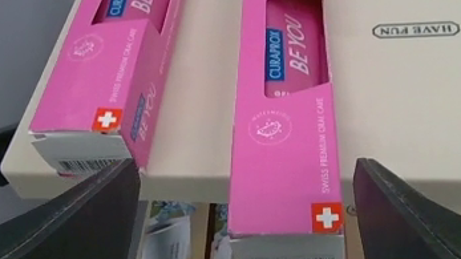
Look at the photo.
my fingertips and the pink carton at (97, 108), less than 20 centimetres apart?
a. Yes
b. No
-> a
